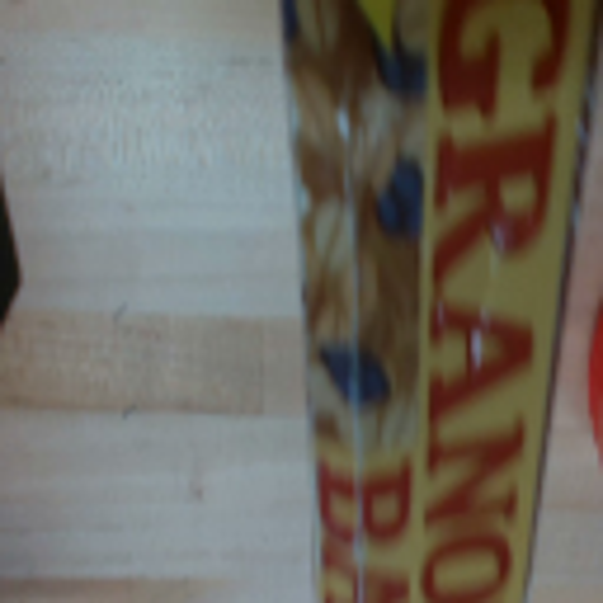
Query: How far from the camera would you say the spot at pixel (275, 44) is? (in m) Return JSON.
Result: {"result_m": 0.181}
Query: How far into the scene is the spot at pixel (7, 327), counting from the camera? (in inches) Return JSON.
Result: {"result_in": 8.6}
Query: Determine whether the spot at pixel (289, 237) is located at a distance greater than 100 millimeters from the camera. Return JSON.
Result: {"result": true}
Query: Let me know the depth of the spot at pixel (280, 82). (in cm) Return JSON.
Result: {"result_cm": 18.5}
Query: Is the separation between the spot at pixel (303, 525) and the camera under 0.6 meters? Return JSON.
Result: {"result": true}
